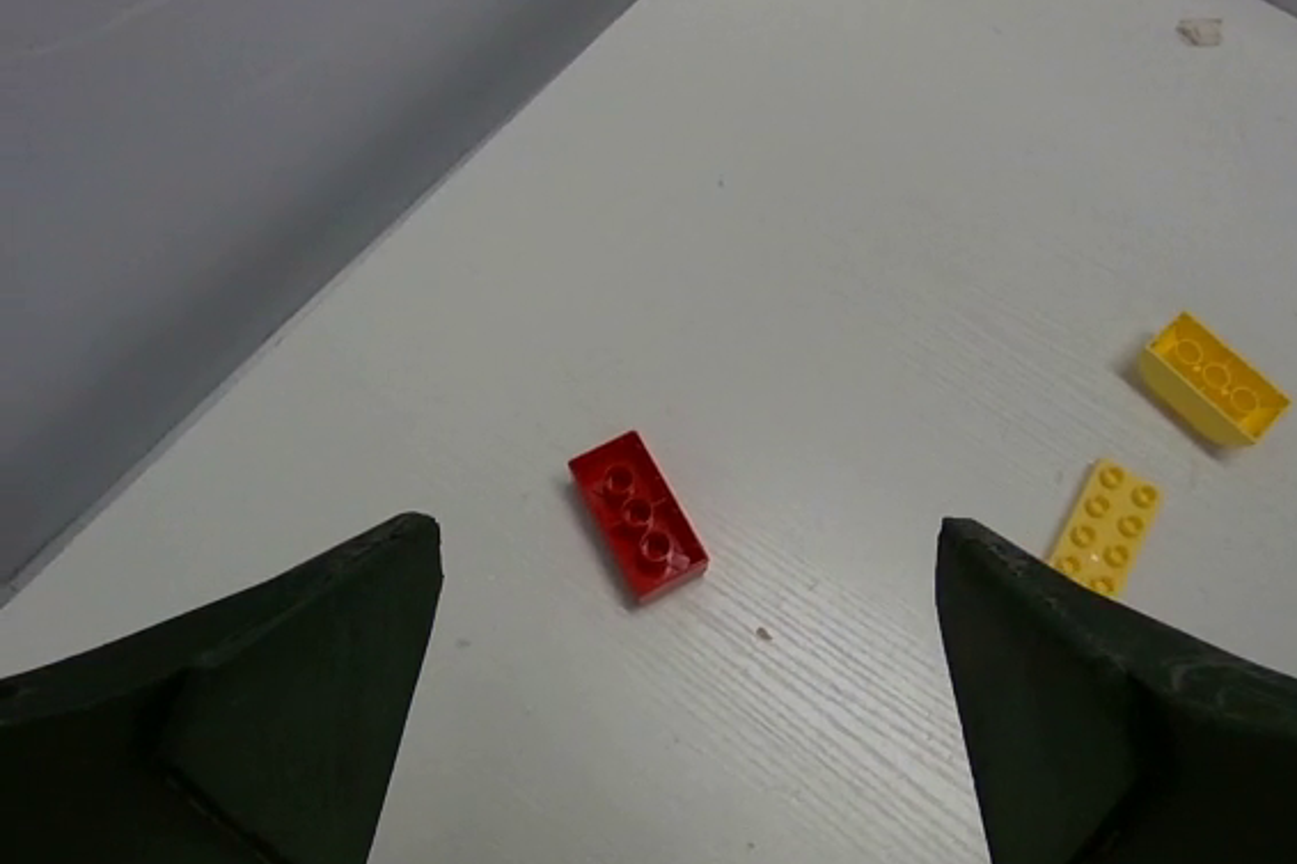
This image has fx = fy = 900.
Let me know the depth of the flat yellow plate.
Answer: Looks like 0.389 m.
How wide is the red brick at [638, 519] where the fingers would close on it?
Answer: About 0.033 m across.
Let me know the length of the yellow brick at [1217, 376].
Answer: close to 0.065 m
With the gripper opened to 0.06 m, will the yellow brick at [1217, 376] fit between the fingers? Reply YES or NO.
Answer: YES
